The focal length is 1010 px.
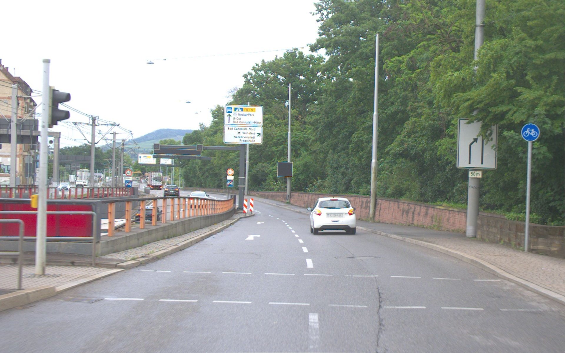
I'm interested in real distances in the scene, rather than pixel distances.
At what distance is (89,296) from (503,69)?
19.2m

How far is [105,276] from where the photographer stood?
17.0m

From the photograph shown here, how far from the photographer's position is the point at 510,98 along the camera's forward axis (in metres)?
28.8

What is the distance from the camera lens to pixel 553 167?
88.1ft

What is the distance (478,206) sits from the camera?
42.8 m

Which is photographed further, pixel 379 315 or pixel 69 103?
pixel 69 103

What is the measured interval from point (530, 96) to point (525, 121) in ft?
6.78

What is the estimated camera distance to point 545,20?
29084 millimetres

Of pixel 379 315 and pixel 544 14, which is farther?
pixel 544 14

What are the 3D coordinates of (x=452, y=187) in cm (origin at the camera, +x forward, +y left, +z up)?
(4700, -799, -66)

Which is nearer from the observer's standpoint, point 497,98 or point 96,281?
point 96,281

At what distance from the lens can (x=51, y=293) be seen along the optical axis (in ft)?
43.8

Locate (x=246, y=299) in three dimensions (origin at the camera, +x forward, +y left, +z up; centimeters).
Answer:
(1378, 47, -172)

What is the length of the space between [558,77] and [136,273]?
51.7 ft

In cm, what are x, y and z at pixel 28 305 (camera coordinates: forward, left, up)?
(1165, 292, -152)

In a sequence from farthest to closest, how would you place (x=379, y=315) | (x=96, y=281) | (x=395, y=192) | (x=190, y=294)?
1. (x=395, y=192)
2. (x=96, y=281)
3. (x=190, y=294)
4. (x=379, y=315)

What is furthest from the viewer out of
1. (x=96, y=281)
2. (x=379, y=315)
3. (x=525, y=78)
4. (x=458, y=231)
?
(x=458, y=231)

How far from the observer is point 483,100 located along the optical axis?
31.1 meters

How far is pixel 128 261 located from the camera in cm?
2063

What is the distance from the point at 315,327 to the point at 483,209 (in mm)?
33267

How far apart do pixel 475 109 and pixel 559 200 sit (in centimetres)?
404

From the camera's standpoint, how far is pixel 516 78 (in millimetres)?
29605

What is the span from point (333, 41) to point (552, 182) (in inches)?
2048
